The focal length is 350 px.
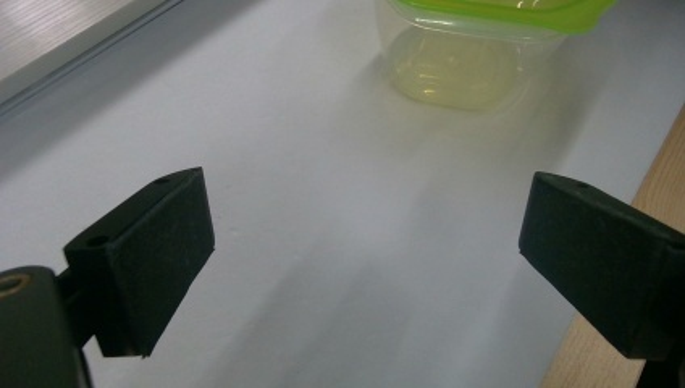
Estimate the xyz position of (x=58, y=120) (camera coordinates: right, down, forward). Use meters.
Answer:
(-0.146, -0.038, 0.179)

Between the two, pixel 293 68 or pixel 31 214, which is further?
pixel 293 68

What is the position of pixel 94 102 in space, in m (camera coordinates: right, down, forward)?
(-0.131, -0.048, 0.185)

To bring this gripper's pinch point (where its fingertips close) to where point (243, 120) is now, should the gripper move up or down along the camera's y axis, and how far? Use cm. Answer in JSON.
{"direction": "up", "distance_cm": 4.3}

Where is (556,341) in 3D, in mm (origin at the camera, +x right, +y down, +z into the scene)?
(76, 52, 122)

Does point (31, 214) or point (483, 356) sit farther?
point (31, 214)

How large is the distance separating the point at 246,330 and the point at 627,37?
0.249 meters

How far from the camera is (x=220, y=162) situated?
6.43 inches

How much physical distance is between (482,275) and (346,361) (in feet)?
0.198

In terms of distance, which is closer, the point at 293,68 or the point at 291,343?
the point at 291,343

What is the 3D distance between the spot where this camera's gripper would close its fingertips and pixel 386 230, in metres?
0.034

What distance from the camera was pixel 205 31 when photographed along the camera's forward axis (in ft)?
0.688

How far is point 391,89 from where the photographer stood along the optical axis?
0.183m

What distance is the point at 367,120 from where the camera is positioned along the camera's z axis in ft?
0.569

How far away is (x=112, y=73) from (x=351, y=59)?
0.134 metres

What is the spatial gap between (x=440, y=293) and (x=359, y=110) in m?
0.095

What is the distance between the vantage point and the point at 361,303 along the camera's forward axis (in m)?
0.130

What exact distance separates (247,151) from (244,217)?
0.115 feet

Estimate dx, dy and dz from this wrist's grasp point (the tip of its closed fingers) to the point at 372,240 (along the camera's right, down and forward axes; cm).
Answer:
(0.2, 1.2, 3.0)

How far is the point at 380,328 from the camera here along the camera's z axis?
0.412 ft

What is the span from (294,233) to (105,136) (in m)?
0.112

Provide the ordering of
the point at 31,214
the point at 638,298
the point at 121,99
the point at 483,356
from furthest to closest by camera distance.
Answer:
1. the point at 121,99
2. the point at 31,214
3. the point at 483,356
4. the point at 638,298

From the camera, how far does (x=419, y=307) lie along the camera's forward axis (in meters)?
0.129

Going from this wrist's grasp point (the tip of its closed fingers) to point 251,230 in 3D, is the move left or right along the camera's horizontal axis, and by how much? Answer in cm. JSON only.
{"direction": "left", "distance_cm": 4.8}

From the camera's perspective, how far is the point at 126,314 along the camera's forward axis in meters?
0.065

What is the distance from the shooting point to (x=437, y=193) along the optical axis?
0.153m

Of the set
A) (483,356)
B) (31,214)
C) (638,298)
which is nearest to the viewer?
(638,298)
